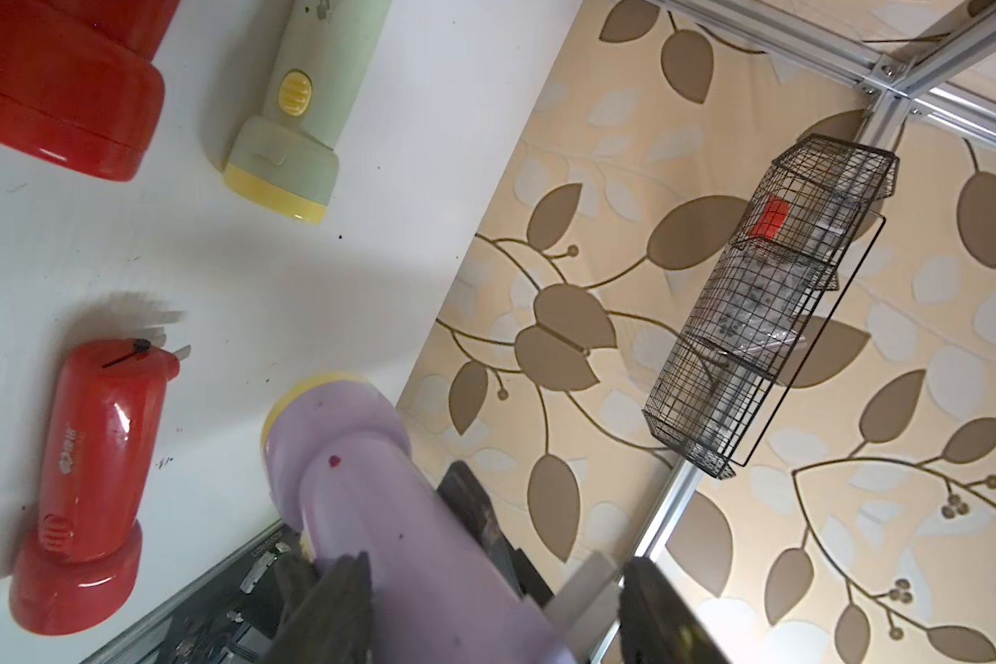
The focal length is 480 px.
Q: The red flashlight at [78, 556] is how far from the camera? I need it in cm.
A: 20.6 cm
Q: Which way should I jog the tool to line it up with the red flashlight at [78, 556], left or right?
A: Left
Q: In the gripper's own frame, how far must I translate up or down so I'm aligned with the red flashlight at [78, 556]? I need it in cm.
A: 9.4 cm down
